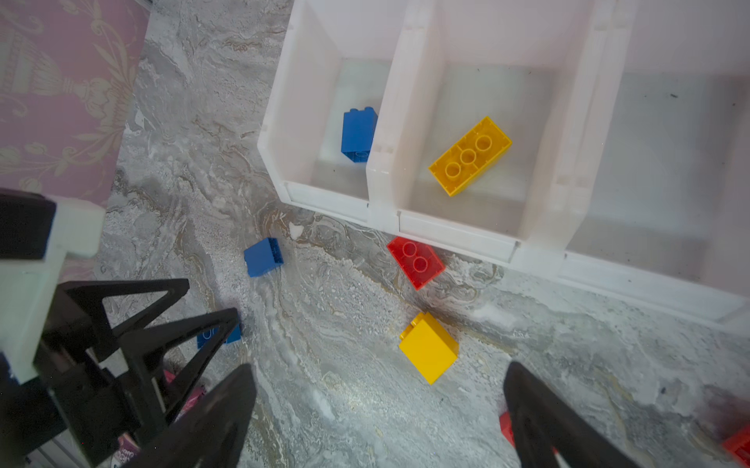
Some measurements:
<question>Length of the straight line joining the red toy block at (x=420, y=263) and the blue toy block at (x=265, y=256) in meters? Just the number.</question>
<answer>0.179</answer>
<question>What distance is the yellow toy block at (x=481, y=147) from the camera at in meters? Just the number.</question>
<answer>0.229</answer>
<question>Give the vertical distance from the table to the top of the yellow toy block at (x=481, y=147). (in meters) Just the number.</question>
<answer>0.026</answer>
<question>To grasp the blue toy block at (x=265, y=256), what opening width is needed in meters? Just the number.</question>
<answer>0.041</answer>
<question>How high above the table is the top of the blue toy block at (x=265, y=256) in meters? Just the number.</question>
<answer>0.016</answer>
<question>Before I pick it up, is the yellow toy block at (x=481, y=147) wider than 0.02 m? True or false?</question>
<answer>true</answer>
